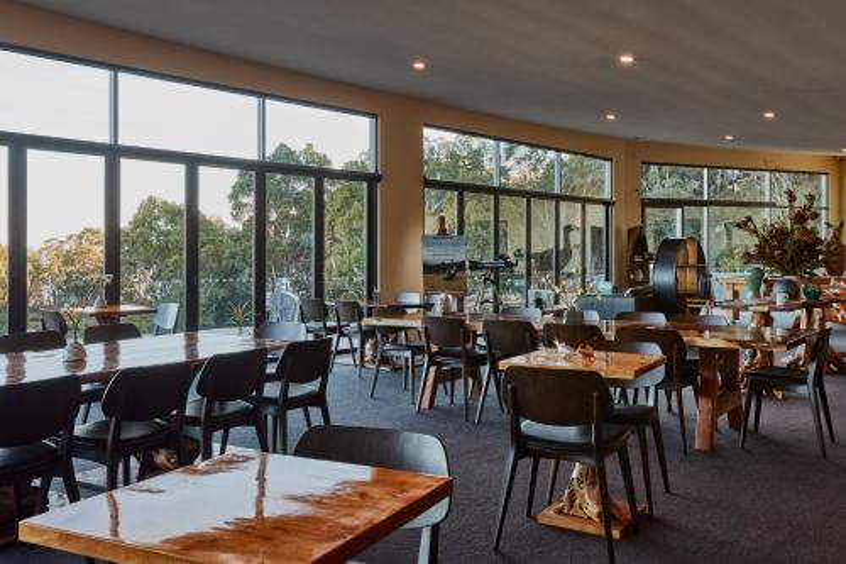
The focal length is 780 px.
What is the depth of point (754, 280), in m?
7.990
